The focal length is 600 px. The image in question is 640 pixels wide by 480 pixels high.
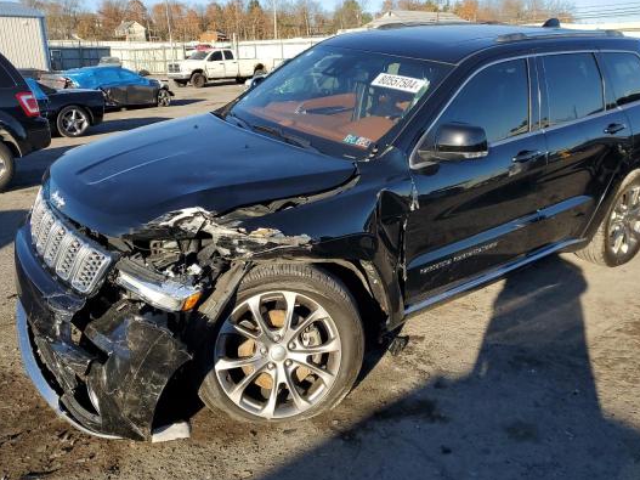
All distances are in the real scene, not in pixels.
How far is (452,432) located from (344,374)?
635mm

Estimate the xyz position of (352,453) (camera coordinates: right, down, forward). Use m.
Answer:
(0.16, 1.05, 2.94)

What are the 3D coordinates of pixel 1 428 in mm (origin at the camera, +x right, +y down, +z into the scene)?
(-1619, 959, 3121)

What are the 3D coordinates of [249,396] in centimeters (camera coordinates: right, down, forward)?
(-37, 81, 314)

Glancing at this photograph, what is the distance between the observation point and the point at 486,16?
67669mm

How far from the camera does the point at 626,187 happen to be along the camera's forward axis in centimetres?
496

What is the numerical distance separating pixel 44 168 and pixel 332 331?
8.33 metres

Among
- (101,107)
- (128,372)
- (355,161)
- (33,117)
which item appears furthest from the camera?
(101,107)

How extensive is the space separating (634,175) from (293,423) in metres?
3.68

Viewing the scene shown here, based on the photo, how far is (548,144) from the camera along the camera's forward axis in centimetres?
403

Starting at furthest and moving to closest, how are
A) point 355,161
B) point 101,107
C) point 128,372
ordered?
point 101,107
point 355,161
point 128,372

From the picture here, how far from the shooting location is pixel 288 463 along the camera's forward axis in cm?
288

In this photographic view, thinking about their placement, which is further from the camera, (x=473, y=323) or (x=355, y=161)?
(x=473, y=323)

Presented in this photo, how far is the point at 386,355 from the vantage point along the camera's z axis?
3827 mm

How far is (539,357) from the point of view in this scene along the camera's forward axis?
12.5 ft

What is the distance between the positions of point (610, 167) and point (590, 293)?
103 cm

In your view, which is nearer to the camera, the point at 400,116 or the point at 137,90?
the point at 400,116

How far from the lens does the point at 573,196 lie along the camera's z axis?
173 inches

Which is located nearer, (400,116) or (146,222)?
(146,222)

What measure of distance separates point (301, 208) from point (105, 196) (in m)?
0.96

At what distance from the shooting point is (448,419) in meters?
3.19

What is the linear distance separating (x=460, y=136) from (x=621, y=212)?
2.67 m

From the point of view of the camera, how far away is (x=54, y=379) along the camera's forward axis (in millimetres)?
2939
